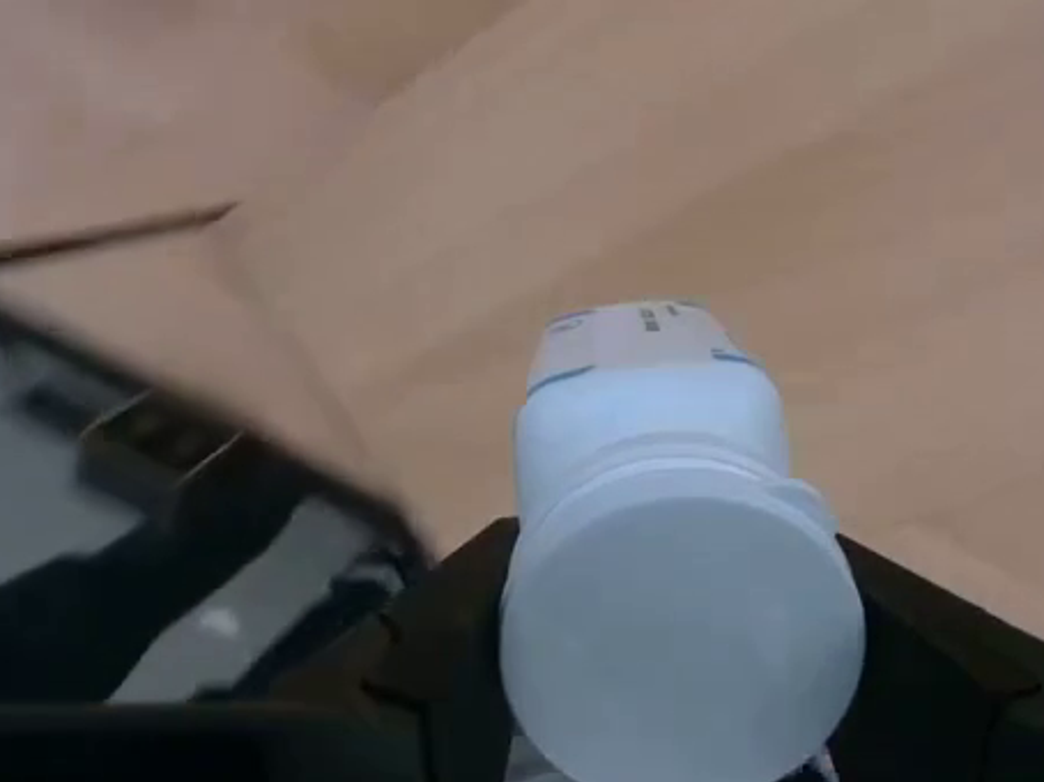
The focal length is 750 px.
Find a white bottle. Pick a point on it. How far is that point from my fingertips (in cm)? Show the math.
Where the fingertips would meet: pixel (667, 547), depth ≈ 10.9 cm
White bottle: pixel (684, 652), depth ≈ 7.9 cm
Ahead = object depth - fingertip depth = 7.9 - 10.9 = -3.0 cm
Right of the fingertips ≈ -0.1 cm
Down from the fingertips ≈ 0.6 cm
Total distance = √(ahead² + right² + down²) = √((-3.0)² + (-0.1)² + 0.6²) = 3.1 cm
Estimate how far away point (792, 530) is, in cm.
7.6
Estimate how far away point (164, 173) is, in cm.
29.0
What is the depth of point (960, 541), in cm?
29.2
